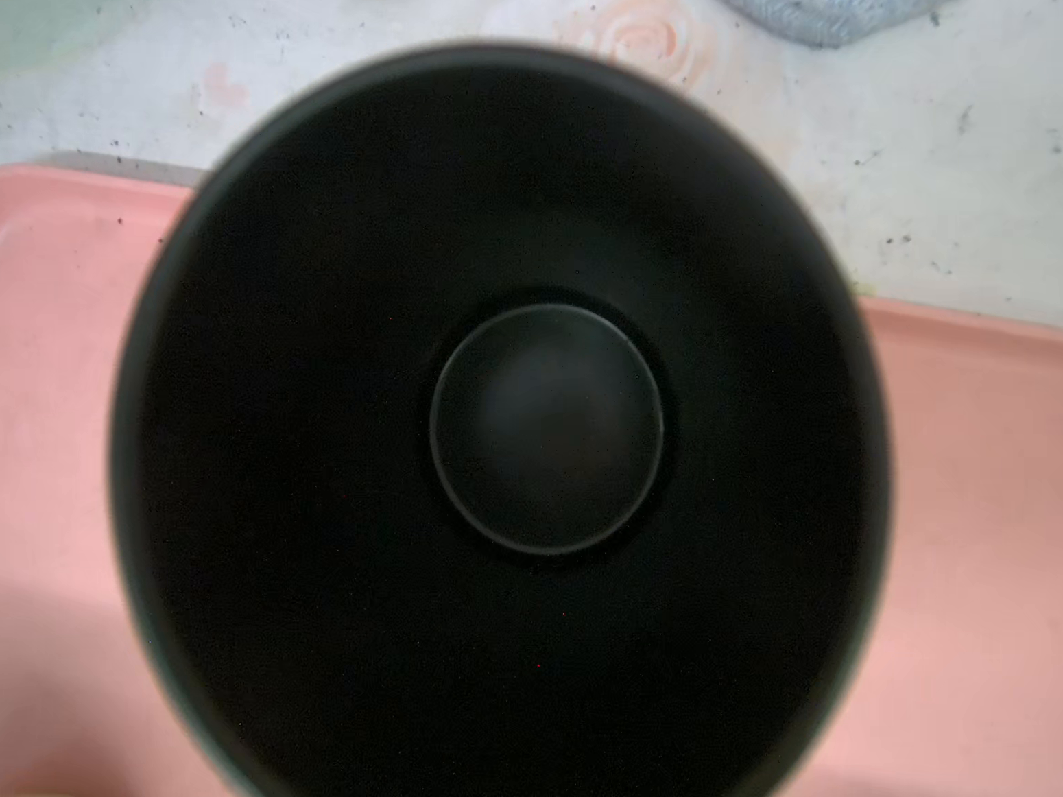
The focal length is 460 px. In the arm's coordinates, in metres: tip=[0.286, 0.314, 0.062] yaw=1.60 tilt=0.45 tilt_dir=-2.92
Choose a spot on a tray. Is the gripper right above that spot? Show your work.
Tray: at (1017, 544)
Where the gripper would land: (559, 579)
Gap right in the image ≈ 0.134 m
Gap up in the image ≈ 0.012 m
Image right, in the arm's axes = (cos(yaw), sin(yaw)) = (cos(1.60), sin(1.60)) = (-0.029, 1.000)
Image up, in the arm's axes = (-sin(yaw), cos(yaw)) = (-1.000, -0.029)
Move = gap right · image right + gap up · image up = 0.134 · (-0.029, 1.000) + 0.012 · (-1.000, -0.029) = (-0.016, 0.134) m
New position = tip + move = (0.286, 0.314) + (-0.016, 0.134) = (0.270, 0.448) m
Length of the move = √((-0.016)² + 0.134²) = 0.135 m
Lined up (within 0.02 m)? 0.135 ≥ 0.02, so no
